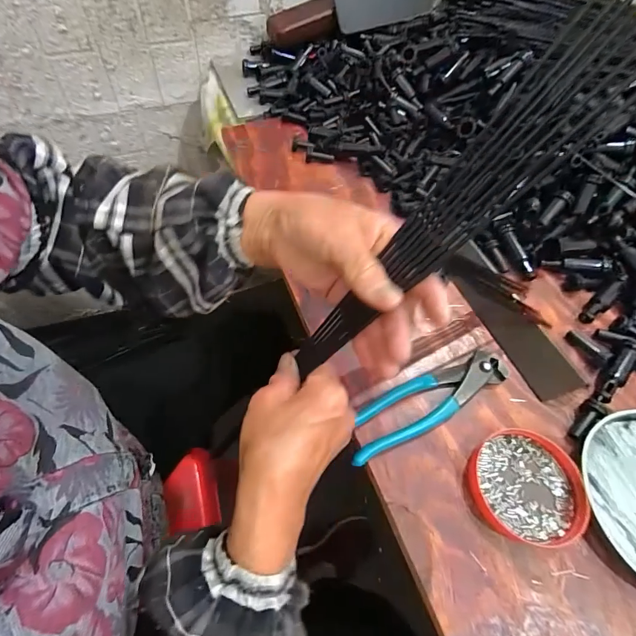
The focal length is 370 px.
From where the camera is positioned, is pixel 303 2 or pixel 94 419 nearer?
pixel 94 419

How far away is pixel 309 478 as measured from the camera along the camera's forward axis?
24.1cm

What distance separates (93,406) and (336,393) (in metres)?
0.178

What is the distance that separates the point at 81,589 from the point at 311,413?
150mm

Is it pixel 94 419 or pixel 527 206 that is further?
pixel 527 206

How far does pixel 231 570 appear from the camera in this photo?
21.9cm

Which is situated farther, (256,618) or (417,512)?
(417,512)

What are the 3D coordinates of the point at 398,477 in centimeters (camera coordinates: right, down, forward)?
(6.3, 12.8, 30.7)

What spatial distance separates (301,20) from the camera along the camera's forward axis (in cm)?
59.1

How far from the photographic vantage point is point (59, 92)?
600 mm

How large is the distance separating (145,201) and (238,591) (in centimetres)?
26.7

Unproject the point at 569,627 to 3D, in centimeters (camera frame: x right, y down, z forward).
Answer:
(16.9, 20.9, 27.0)

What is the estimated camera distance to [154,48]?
610mm

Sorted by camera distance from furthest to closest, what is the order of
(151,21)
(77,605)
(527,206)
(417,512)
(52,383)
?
(151,21) > (527,206) > (417,512) > (52,383) > (77,605)

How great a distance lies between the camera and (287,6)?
63.3 cm

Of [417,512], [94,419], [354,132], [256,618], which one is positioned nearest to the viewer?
[256,618]

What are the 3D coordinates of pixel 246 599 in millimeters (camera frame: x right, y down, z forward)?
(-41, 156, 209)

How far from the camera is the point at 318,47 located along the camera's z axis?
59.7cm

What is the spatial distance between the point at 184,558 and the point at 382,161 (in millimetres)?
462

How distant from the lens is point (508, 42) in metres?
0.554

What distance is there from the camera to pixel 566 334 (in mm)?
386

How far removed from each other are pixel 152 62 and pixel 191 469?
0.700 m

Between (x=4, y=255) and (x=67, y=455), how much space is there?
5.31 inches
